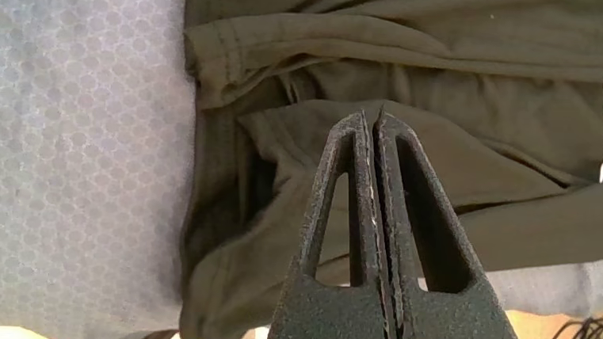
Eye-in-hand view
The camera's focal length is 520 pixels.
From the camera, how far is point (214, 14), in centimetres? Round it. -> 25 cm
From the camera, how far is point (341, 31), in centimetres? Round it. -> 26 cm
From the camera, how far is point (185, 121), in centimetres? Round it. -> 26 cm
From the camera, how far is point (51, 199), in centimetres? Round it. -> 25 cm
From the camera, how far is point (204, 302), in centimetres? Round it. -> 25 cm
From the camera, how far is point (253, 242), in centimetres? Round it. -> 24 cm
